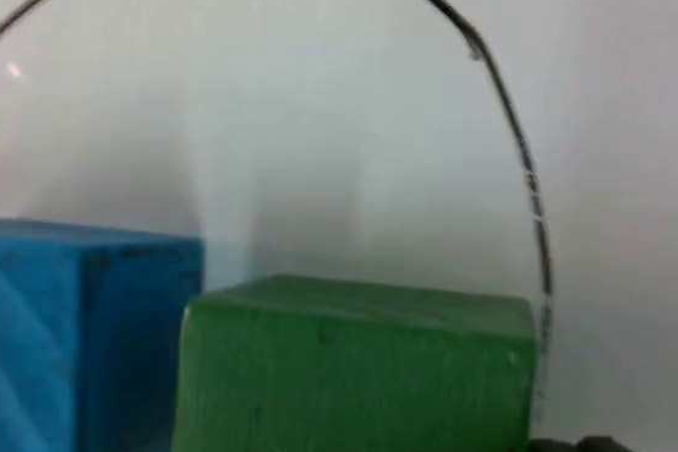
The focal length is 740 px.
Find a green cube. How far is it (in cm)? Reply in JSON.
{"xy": [353, 430], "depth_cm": 10.5}
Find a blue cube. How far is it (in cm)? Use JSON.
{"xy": [37, 331], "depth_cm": 11.7}
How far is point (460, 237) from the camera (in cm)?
14.7
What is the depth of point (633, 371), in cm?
14.0
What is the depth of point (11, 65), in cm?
17.3
